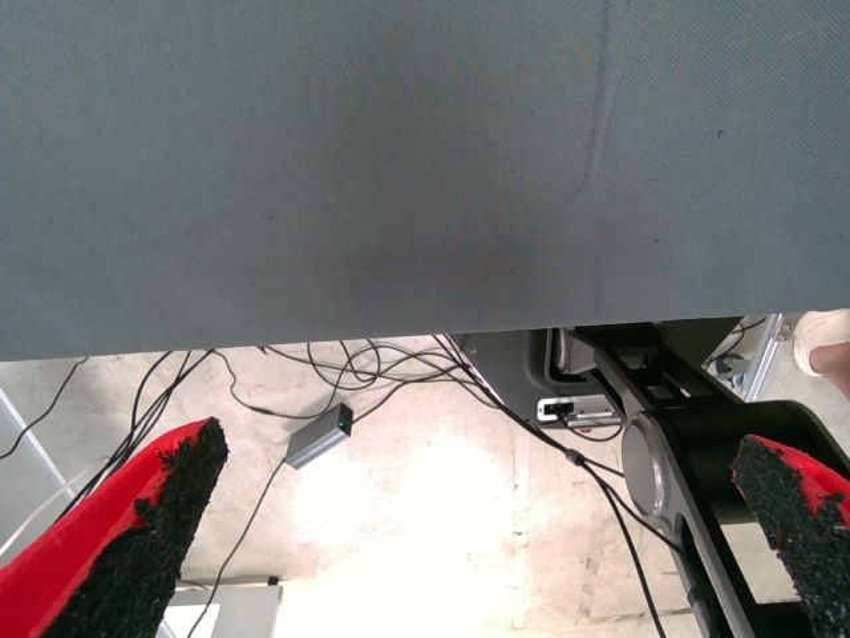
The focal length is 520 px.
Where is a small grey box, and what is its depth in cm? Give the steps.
Pixel: (316, 437)
Edge pixels: (283, 459), (352, 413)
Apparent span = sqrt((352 - 283)**2 + (459 - 413)**2) = 83 px
Actual span ~ 24.0 cm
Depth = focal length * actual span / apparent span = 520 * 24.0 / 83 = 150.4 cm
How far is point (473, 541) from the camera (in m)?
1.790
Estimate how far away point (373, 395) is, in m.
1.411
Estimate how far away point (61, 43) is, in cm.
16.9
